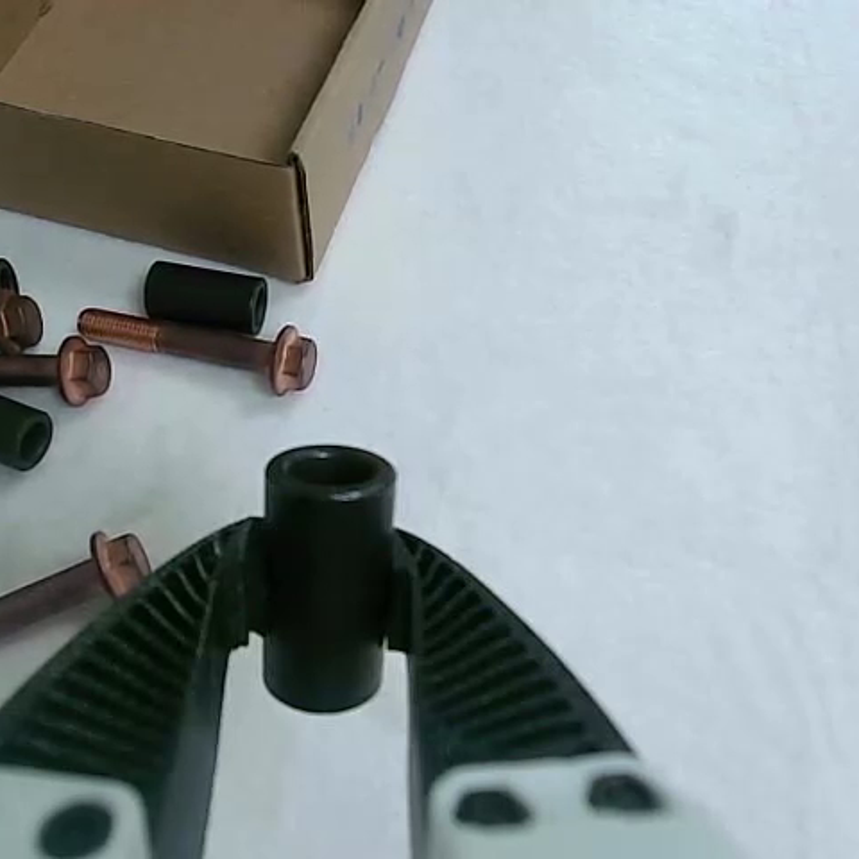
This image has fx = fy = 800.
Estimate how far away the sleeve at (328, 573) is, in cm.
13.8
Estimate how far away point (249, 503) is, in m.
0.23
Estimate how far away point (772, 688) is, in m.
0.20
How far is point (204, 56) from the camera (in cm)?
30.5
